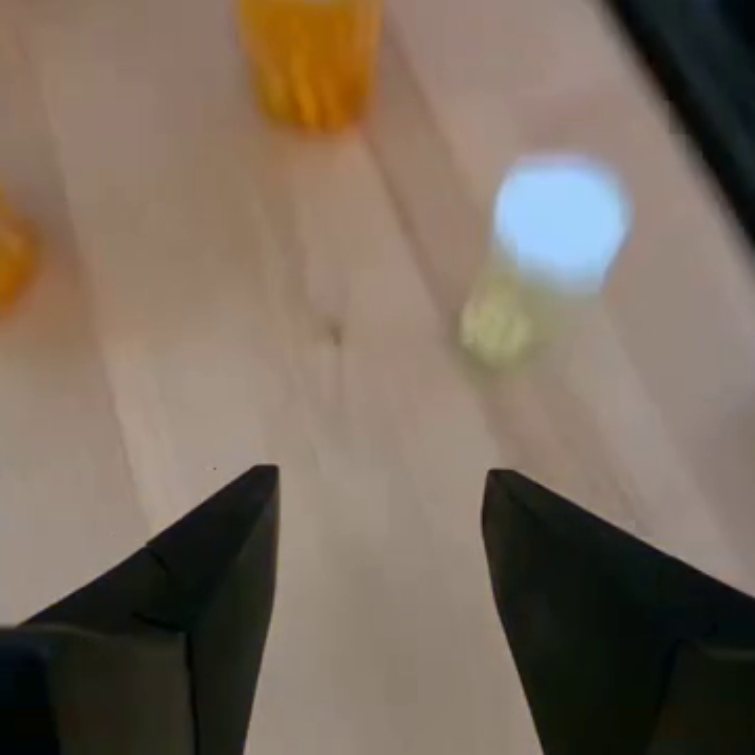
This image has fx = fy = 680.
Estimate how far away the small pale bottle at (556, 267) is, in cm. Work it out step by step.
Physical size ≈ 2.4 cm
Endpoints: (493, 247), (602, 283)
Size in the image = √((602 - 493)² + (283 - 247)²) = 115 px
Depth = focal length · physical size / size in the image = 680 · 2.4 / 115 = 14.2 cm
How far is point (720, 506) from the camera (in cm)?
17.7
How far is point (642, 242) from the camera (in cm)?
20.1
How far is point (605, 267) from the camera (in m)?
0.138
